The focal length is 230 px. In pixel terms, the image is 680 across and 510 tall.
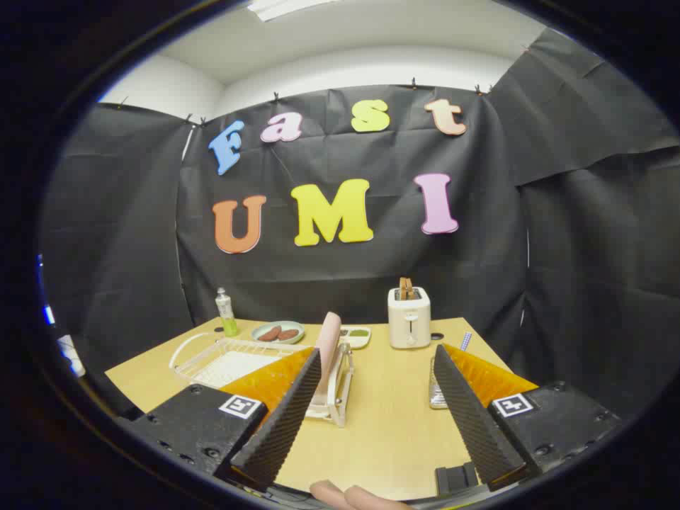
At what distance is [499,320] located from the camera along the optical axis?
32.58 inches

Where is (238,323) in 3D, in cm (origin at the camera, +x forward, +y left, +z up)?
(94.5, 48.7, -35.3)

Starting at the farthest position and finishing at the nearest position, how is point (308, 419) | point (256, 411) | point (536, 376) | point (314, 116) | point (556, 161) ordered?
point (314, 116) → point (536, 376) → point (556, 161) → point (308, 419) → point (256, 411)

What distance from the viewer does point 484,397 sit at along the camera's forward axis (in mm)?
64

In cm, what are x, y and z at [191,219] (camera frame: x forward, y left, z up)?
(107.1, 85.3, 22.7)

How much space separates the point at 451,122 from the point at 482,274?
85.3cm

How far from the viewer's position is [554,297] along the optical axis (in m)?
0.569

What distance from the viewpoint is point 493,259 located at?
32.57 inches

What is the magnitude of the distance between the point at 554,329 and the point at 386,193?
975mm

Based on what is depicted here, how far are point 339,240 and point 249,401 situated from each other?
911mm

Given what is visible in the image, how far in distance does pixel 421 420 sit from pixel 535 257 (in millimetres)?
885

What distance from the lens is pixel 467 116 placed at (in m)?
0.803

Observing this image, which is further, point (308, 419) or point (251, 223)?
point (251, 223)

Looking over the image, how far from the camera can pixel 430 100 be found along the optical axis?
2.767 feet

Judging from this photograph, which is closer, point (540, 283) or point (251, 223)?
point (540, 283)

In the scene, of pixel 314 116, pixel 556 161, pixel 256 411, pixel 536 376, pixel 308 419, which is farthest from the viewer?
pixel 314 116

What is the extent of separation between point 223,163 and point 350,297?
3.404ft

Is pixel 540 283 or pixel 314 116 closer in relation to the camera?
pixel 540 283

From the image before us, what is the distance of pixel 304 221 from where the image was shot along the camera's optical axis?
0.992m

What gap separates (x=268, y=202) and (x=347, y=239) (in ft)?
1.403

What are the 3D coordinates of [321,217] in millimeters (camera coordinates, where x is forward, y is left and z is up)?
(979, 84, 184)

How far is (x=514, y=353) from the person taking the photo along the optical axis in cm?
80.0

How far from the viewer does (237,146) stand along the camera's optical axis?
100.0 centimetres
